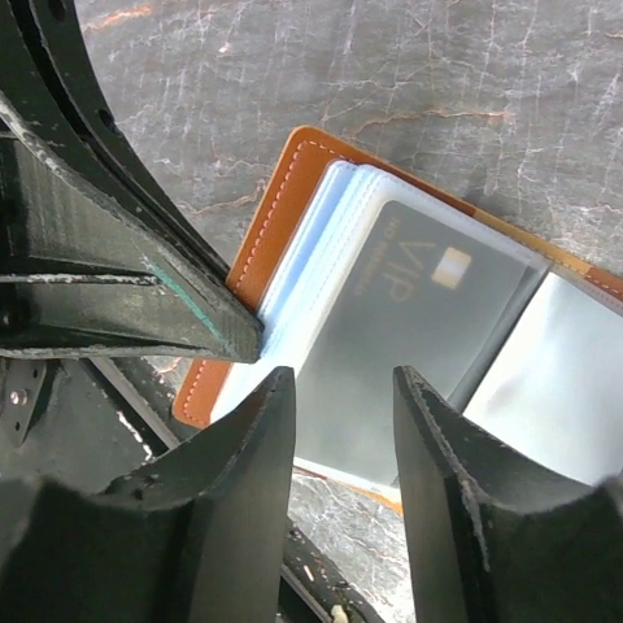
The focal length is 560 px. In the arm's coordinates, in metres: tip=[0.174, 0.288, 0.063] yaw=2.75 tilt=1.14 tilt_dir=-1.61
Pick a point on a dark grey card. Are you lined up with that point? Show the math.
Dark grey card: pixel (426, 310)
Where the gripper would land, going straight down: (377, 378)
Error right in the image: about 0.014 m
Error up in the image: about 0.019 m
Image right, in the arm's axes = (cos(yaw), sin(yaw)) = (cos(2.75), sin(2.75)) = (-0.924, 0.382)
Image up, in the arm's axes = (-sin(yaw), cos(yaw)) = (-0.382, -0.924)
Move = error right * image right + error up * image up = 0.014 * (-0.924, 0.382) + 0.019 * (-0.382, -0.924) = (-0.020, -0.012) m
Goal = tip + move = (0.174, 0.288) + (-0.020, -0.012) = (0.154, 0.276) m
Distance to move = sqrt((-0.020)^2 + (-0.012)^2) = 0.023 m
Lined up (within 0.02 m)? 0.023 >= 0.02, so no
